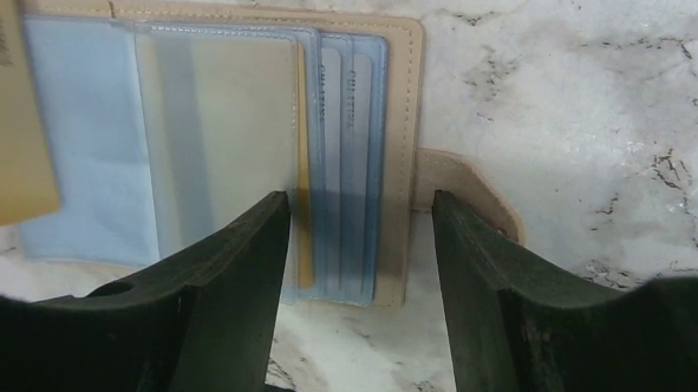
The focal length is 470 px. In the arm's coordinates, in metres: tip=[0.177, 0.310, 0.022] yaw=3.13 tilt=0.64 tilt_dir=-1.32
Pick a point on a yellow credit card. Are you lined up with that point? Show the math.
Yellow credit card: pixel (27, 178)
Going straight down, the gripper lands at: (366, 197)
Error right in the image ~ -0.124 m
Error up in the image ~ 0.004 m
Image right, in the arm's axes = (cos(yaw), sin(yaw)) = (cos(3.13), sin(3.13)) = (-1.000, 0.012)
Image up, in the arm's axes = (-sin(yaw), cos(yaw)) = (-0.012, -1.000)
Move = error right * image right + error up * image up = -0.124 * (-1.000, 0.012) + 0.004 * (-0.012, -1.000) = (0.124, -0.005) m
Target = tip + move = (0.177, 0.310) + (0.124, -0.005) = (0.301, 0.305) m
Length of the move = sqrt(0.124**2 + (-0.005)**2) = 0.124 m
Lined up (within 0.02 m)? 0.124 >= 0.02, so no
